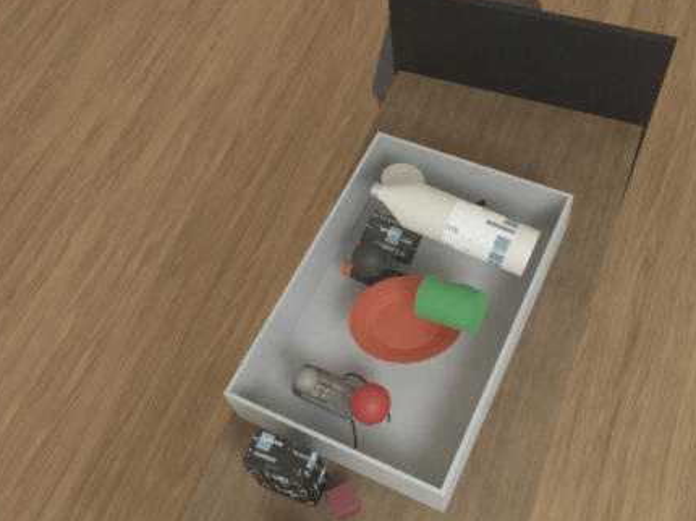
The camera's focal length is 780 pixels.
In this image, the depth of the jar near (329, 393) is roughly 1.34 meters.
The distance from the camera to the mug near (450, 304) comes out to 1.29 meters.
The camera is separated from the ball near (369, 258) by 1.42 meters.
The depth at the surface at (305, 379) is 1.31 meters.
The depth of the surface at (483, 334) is 1.43 meters.
